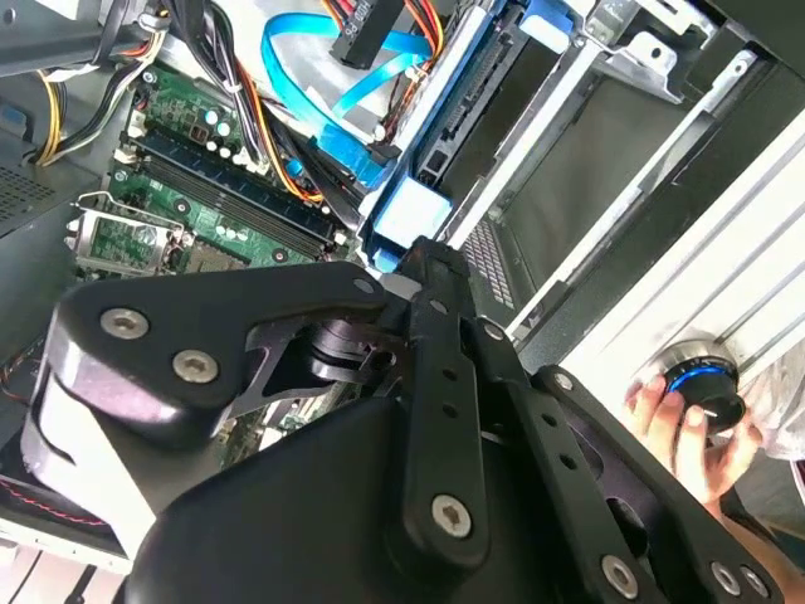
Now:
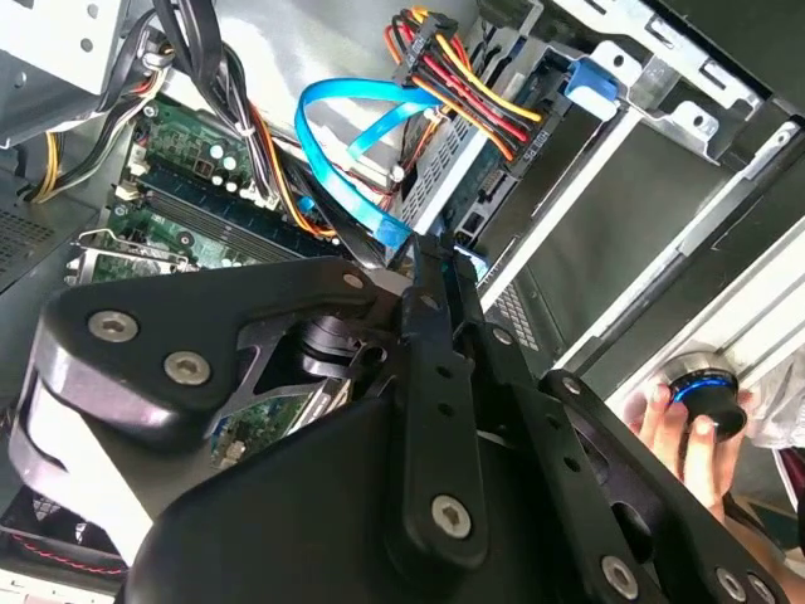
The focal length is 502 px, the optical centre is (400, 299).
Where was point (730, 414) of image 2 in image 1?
[727, 402]
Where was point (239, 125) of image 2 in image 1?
[227, 82]
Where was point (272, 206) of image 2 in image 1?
[263, 171]
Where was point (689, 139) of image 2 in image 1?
[648, 73]
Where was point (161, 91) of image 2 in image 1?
[160, 58]
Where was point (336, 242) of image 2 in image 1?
[326, 210]
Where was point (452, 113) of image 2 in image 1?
[430, 69]
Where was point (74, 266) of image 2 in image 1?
[74, 227]
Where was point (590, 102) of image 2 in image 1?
[545, 34]
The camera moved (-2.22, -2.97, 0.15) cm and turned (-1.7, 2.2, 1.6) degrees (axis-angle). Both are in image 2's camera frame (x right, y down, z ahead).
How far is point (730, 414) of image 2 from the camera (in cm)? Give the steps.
Same point in image 1: (727, 402)
Lens distortion: small
Without the rotation = (727, 402) rotated by (1.7, -2.2, -1.6) degrees = (701, 376)
Disparity in y = 376 - 414 = -38 px
Pixels from centre = 376 - 299 = 77 px
Depth = (focal length * move down - pixels from centre * move ahead) / disparity = (502 * (-2.97) - 77 * 0.15) / (-38) = (-1490.94 - 11.55) / (-38) = -1502.49 / (-38) = 39.5 cm
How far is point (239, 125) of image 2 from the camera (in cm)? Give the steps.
Same point in image 1: (227, 82)
Lens distortion: small
Without the rotation = (227, 82) rotated by (1.7, -2.2, -1.6) degrees = (196, 66)
Disparity in y = 66 - 125 = -59 px
Pixels from centre = 66 - 299 = -233 px
Depth = (focal length * move down - pixels from centre * move ahead) / disparity = (502 * (-2.97) - (-233) * 0.15) / (-59) = (-1490.94 - (-34.95)) / (-59) = -1455.99 / (-59) = 24.7 cm
